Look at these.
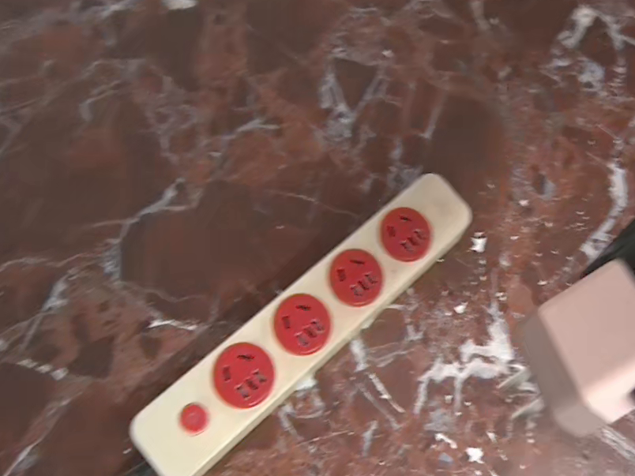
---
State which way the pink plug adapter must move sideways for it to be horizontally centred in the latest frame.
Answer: left
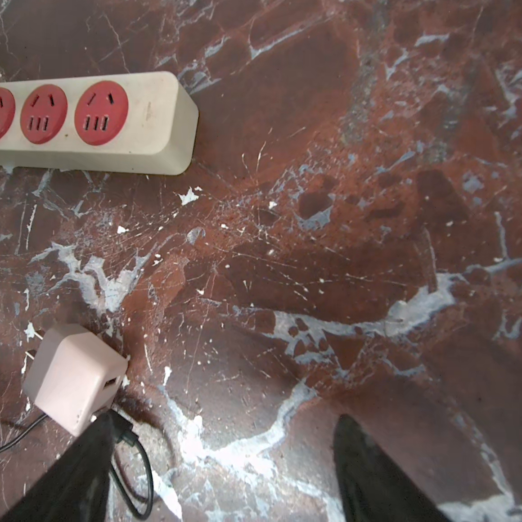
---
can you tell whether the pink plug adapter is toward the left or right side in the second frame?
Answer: left
